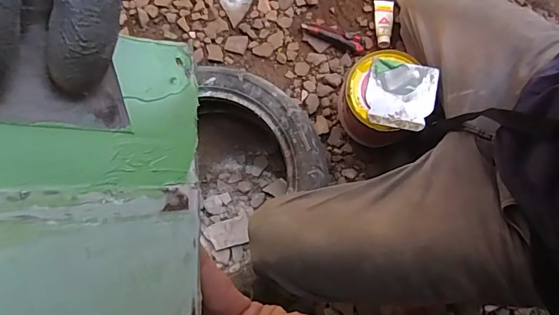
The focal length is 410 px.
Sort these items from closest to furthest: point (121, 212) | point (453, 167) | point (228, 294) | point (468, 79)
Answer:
point (121, 212), point (228, 294), point (453, 167), point (468, 79)

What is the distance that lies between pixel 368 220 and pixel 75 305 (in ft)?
1.407

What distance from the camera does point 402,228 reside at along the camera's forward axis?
53.3 centimetres

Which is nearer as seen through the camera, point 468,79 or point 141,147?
point 141,147

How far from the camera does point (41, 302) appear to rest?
0.168 metres

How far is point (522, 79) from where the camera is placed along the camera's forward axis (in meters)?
0.575

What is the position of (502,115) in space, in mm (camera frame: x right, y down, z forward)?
(298, -55, 521)

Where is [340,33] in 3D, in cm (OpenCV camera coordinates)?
(13.7, -27.7, 90.0)

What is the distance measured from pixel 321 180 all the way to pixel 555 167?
379mm

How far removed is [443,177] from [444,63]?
0.228m

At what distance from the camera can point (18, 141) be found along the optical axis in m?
0.173

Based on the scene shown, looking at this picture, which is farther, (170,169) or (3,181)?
(170,169)

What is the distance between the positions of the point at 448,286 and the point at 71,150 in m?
0.469

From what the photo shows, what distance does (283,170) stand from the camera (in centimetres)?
86.0

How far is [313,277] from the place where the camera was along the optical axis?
21.42 inches

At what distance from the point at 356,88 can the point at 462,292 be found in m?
0.373

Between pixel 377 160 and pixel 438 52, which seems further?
pixel 377 160

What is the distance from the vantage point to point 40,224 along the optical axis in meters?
0.174

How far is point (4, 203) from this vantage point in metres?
0.168

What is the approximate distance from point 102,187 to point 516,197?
1.598ft

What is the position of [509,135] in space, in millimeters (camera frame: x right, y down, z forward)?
(296, -28, 502)

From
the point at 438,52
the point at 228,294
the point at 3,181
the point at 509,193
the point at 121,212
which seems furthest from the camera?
the point at 438,52

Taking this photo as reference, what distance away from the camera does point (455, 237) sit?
51.1 centimetres
